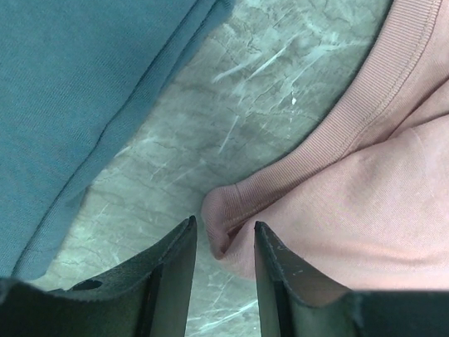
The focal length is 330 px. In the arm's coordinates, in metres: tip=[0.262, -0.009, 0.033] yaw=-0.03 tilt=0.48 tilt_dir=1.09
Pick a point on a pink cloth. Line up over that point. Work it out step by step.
Pink cloth: at (387, 199)
Going straight down, the gripper lands at: (218, 207)
Offset right in the picture ≈ 0.085 m
Offset up in the picture ≈ 0.005 m
Picture right, in the arm's axes = (cos(yaw), sin(yaw)) = (cos(-0.03), sin(-0.03)) = (1.000, -0.030)
Picture up, in the arm's axes = (-sin(yaw), cos(yaw)) = (0.030, 1.000)
Move = offset right × picture right + offset up × picture up = 0.085 × (1.000, -0.030) + 0.005 × (0.030, 1.000) = (0.085, 0.002) m
Target = tip + move = (0.262, -0.009) + (0.085, 0.002) = (0.347, -0.007) m
Distance to move = √(0.085² + 0.002²) = 0.085 m
Already lined up (within 0.02 m)? 0.085 ≥ 0.02, so no
